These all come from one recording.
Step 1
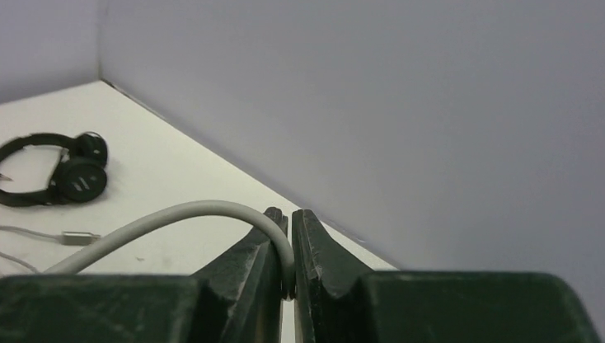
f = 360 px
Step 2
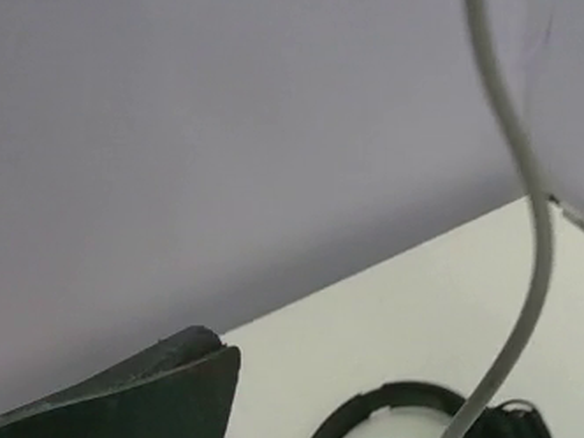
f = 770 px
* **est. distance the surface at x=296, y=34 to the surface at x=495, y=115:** 20.5 cm
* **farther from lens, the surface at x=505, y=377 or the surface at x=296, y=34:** The surface at x=296, y=34
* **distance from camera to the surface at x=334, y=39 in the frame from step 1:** 53.3 cm
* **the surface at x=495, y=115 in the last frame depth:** 67.3 cm
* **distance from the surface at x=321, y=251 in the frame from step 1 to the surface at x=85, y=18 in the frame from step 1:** 87.6 cm
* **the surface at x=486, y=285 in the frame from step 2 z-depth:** 61.9 cm
